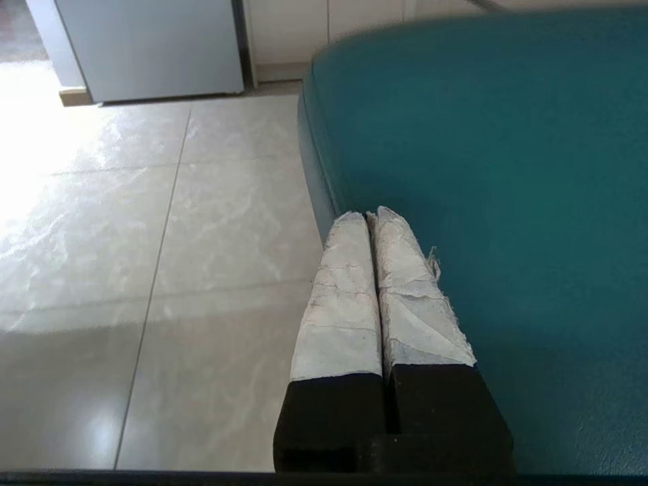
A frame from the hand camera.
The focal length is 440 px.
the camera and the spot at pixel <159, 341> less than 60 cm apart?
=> no
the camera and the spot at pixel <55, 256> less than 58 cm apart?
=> no
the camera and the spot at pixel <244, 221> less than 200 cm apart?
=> yes
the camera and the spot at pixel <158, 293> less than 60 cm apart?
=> no
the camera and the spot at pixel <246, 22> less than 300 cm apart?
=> yes
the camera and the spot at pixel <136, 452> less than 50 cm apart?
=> no
